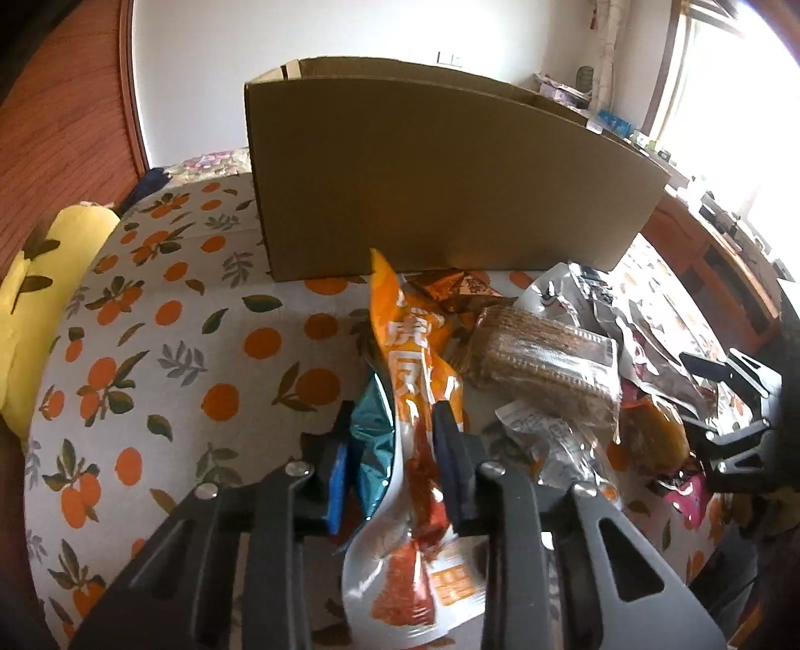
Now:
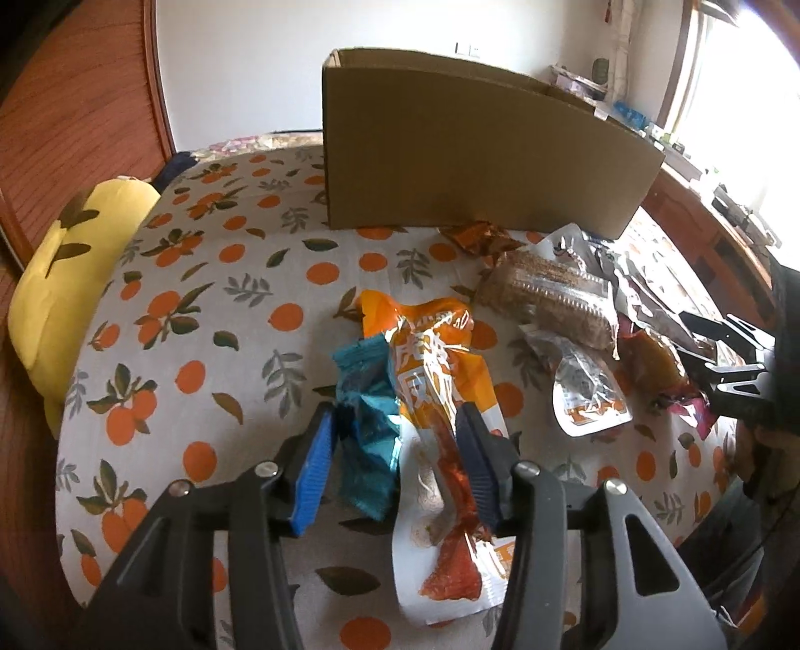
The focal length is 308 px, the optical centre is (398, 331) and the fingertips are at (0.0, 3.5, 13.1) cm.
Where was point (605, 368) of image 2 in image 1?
[598, 449]
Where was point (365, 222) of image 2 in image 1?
[314, 272]
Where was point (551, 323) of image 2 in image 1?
[539, 399]
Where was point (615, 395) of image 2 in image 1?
[607, 483]
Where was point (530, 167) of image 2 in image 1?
[518, 198]
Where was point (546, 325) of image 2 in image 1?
[533, 401]
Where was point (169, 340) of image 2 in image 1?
[107, 419]
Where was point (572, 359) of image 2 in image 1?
[560, 453]
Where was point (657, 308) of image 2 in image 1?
[663, 362]
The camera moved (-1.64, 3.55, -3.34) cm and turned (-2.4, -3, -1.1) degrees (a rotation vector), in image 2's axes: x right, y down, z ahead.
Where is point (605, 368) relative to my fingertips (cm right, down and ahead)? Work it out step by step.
Match in image 1: (598, 449)
Lens distortion: too large to triangulate
Depth: about 15.8 cm
Right of the camera: about 12.8 cm
Down from the camera: about 2.3 cm
From the fingertips = (right, down, depth) - fingertips = (12.8, 2.3, 15.8) - (0.0, 3.5, 13.1) = (12.8, -1.2, 2.7) cm
Between the fingers? no
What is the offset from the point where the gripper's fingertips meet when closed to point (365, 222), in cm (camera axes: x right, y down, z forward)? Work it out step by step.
Match in image 1: (314, 272)
Lens distortion: too large to triangulate
Depth: about 21.6 cm
Right of the camera: about -2.4 cm
Down from the camera: about -8.0 cm
From the fingertips = (right, down, depth) - fingertips = (-2.4, -8.0, 21.6) - (0.0, 3.5, 13.1) = (-2.4, -11.5, 8.5) cm
Between the fingers? no
